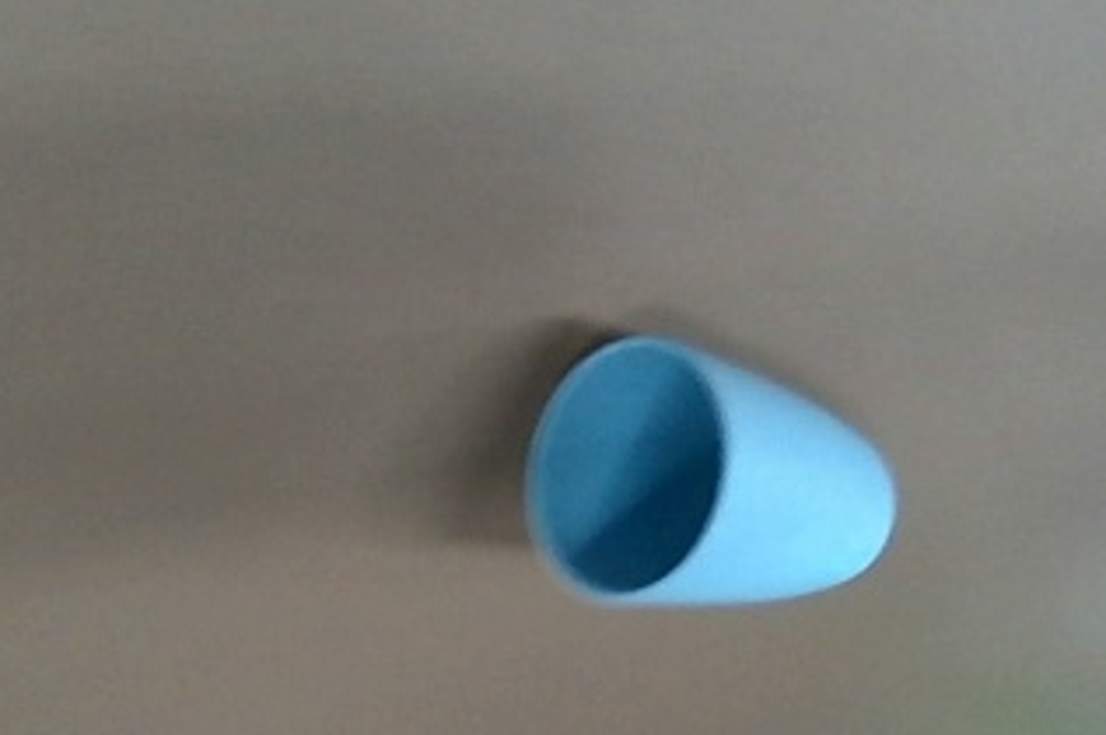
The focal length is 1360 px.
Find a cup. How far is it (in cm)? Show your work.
Position in the image: (663, 470)
Endpoints: (710, 355), (710, 603)
Size in pixels = 603 - 355 = 248 px
True size ≈ 7.4 cm
Distance = focal length · true size / size in pixels = 1360 · 7.4 / 248 = 40.6 cm
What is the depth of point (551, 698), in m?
0.495
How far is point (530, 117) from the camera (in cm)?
36.7
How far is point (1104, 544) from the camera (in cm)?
62.3
